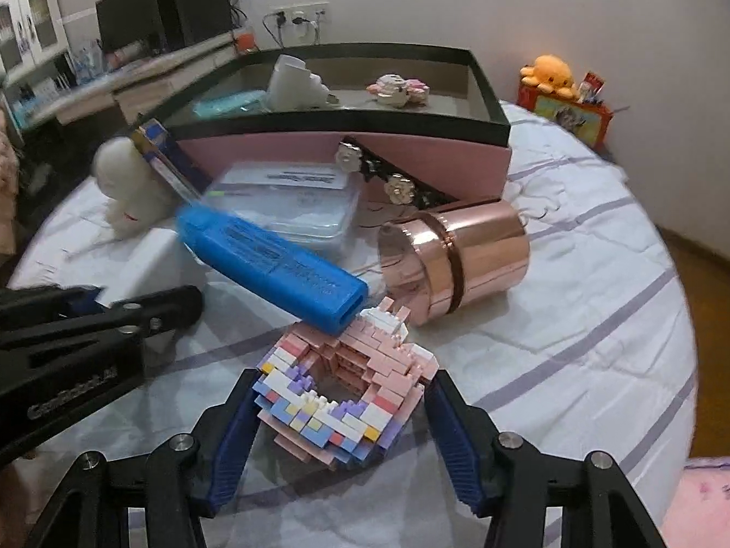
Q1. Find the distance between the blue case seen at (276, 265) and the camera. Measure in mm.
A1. 112 mm.

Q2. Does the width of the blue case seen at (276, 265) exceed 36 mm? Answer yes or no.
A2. No.

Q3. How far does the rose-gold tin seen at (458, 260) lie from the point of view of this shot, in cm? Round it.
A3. 12 cm.

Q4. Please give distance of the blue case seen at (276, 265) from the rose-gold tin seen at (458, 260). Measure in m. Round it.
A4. 0.07 m.

